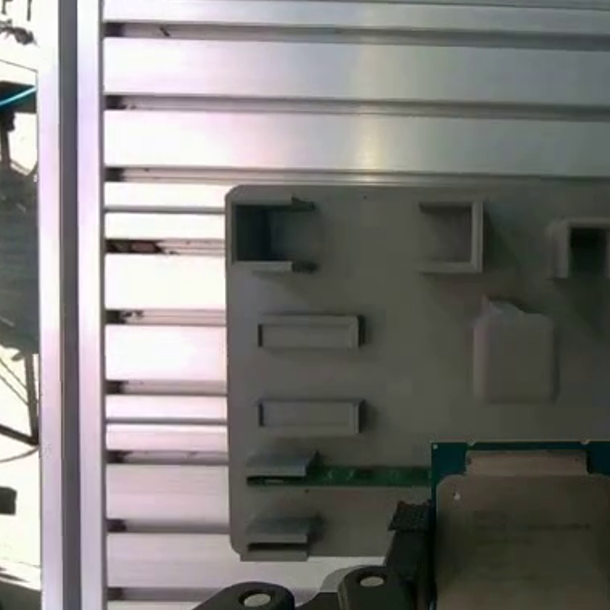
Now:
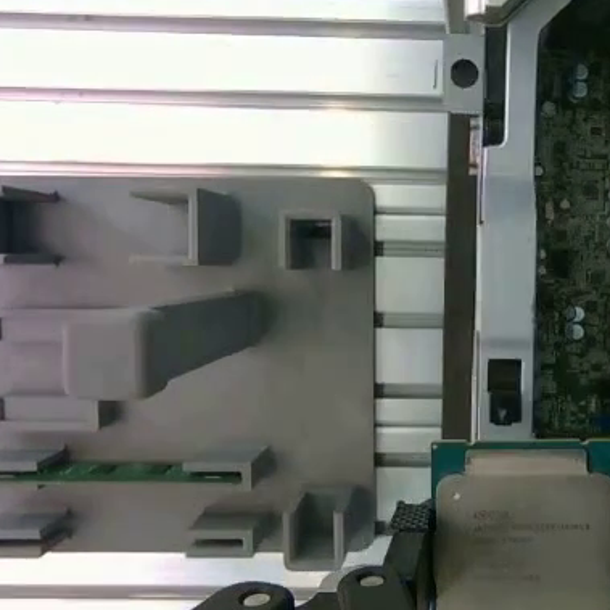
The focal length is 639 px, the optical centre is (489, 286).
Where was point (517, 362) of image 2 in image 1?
out of view
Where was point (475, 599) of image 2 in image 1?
moved
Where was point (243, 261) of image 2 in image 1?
[496, 269]
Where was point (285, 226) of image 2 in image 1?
[567, 234]
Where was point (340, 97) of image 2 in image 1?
[590, 109]
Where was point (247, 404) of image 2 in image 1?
[496, 410]
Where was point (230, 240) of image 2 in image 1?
[489, 248]
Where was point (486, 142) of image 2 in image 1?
out of view
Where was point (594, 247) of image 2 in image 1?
out of view
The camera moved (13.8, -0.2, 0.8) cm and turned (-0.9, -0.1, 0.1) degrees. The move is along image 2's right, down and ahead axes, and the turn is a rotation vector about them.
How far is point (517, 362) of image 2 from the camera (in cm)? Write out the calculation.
In image 1: out of view, so can't triangulate
Depth by eye ≈ 18.8 cm
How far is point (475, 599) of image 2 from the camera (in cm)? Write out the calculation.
In image 1: it moved, so can't triangulate
Depth by eye ≈ 14.3 cm
